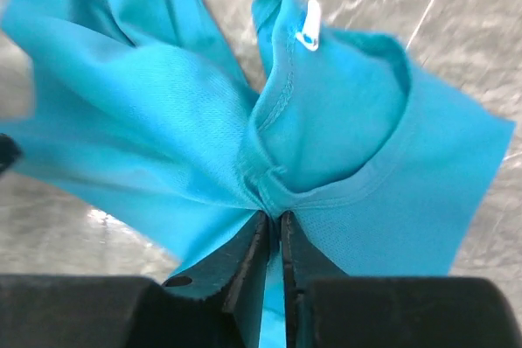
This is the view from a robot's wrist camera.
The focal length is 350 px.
Quick one: fingertip distance to the white neck label near (308, 30) in centimeters?
11 centimeters.
